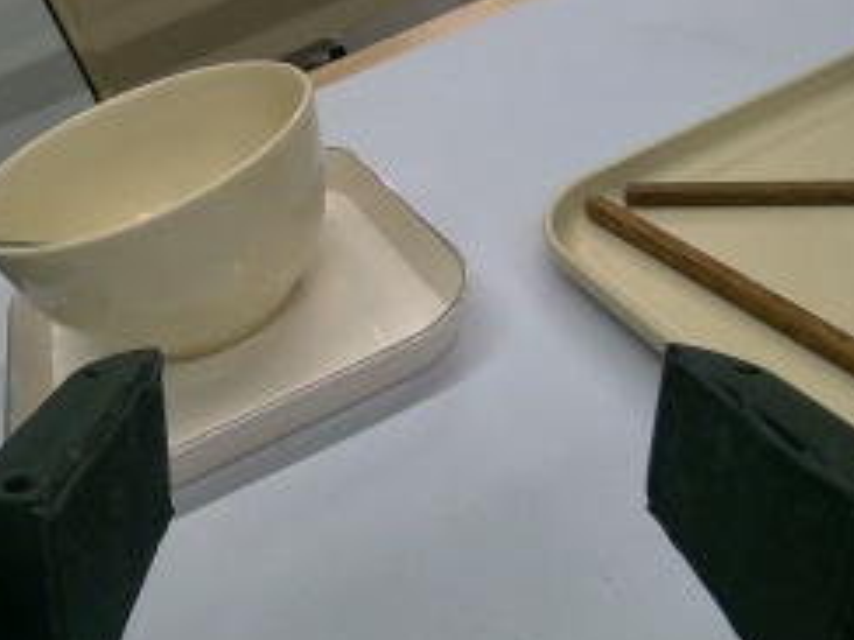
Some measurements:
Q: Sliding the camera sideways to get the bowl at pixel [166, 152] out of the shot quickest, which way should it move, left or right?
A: Right
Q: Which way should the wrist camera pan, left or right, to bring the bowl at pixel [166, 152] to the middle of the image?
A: Left
